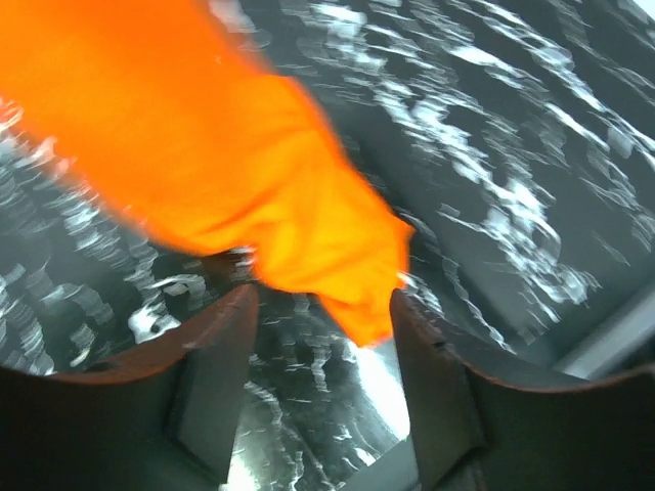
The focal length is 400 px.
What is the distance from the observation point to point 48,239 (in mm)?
343

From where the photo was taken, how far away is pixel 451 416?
82 millimetres

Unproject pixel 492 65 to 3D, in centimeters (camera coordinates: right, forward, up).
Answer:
(16.2, 39.1, 18.1)

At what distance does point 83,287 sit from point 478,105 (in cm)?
39.1

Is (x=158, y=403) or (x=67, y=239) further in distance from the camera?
(x=67, y=239)

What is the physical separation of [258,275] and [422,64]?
0.852 feet

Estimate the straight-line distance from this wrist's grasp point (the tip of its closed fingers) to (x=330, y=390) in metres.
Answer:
0.189

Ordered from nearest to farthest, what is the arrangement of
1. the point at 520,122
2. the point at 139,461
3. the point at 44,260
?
1. the point at 139,461
2. the point at 44,260
3. the point at 520,122

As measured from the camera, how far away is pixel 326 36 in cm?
39.9

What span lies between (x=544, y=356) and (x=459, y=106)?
0.236 m

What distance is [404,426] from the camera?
30.8 centimetres

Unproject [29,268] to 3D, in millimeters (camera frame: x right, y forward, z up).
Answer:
(-256, 337, -16)

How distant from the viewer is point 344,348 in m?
0.322

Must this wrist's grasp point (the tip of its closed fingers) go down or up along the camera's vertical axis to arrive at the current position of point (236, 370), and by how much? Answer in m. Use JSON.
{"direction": "down", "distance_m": 0.018}

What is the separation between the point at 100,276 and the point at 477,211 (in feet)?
1.083

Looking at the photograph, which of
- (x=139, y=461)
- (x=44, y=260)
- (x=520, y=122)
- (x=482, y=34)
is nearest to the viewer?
(x=139, y=461)

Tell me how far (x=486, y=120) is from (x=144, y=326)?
356 millimetres

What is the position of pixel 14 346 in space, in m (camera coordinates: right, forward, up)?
(-0.255, 0.320, -0.079)

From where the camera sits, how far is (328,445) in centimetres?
30.4

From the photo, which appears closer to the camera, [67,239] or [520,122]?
[67,239]

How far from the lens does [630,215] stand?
352mm

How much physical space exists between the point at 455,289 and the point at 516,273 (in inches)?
2.16

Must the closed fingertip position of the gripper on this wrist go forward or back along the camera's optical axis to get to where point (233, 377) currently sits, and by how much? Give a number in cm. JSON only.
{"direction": "back", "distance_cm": 3.1}

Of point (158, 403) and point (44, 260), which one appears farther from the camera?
point (44, 260)

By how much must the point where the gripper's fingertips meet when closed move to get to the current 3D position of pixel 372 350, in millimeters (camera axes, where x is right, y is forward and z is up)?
(36, 172, -62)

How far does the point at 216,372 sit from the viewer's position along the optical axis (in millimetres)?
99

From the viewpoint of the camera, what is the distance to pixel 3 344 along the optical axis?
12.63 inches
